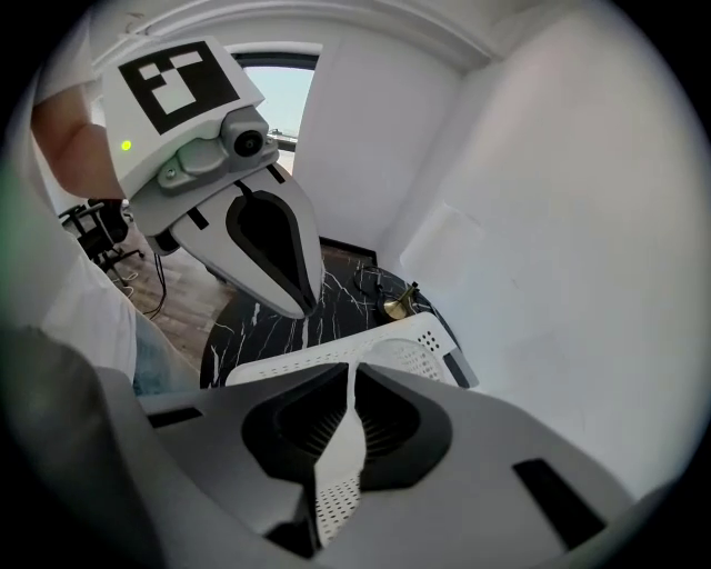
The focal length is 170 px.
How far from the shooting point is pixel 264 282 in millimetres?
95

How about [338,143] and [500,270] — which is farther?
[338,143]

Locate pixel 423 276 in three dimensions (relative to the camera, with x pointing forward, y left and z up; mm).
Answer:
(372, -156, 15)

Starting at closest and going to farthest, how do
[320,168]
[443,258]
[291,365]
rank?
[291,365] < [443,258] < [320,168]

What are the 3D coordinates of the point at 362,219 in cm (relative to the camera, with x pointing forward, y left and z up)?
(169.7, -7.1, 66.1)

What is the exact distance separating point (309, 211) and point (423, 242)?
0.304 meters

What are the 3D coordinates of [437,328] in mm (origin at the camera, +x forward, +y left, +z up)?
(302, -157, -89)

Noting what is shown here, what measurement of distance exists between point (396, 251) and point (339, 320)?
109.8 cm

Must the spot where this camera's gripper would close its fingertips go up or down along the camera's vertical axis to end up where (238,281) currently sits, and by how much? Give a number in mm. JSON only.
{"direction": "up", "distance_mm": 54}

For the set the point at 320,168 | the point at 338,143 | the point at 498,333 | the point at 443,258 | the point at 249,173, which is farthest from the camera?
the point at 320,168

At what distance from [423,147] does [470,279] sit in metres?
1.267

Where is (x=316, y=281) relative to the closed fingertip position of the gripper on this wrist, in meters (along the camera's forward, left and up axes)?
(0.012, 0.022, 0.054)

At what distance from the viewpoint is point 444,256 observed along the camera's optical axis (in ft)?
1.106

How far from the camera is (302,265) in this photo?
0.371ft

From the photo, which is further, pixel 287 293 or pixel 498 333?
pixel 498 333

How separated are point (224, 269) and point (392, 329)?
259mm

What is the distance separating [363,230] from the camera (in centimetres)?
179.6

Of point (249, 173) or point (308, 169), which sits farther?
point (308, 169)

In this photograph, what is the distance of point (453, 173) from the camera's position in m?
0.806

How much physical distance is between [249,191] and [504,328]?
2.139 ft

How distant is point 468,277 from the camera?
24.05 inches

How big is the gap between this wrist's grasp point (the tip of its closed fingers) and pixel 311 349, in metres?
0.116

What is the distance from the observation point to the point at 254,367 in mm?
170

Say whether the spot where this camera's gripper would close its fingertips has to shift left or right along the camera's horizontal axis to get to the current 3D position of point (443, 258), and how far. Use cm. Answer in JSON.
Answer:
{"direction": "right", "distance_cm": 19.8}

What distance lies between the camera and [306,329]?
442 millimetres

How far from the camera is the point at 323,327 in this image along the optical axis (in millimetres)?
463

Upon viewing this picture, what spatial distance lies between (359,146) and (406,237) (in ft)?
2.842
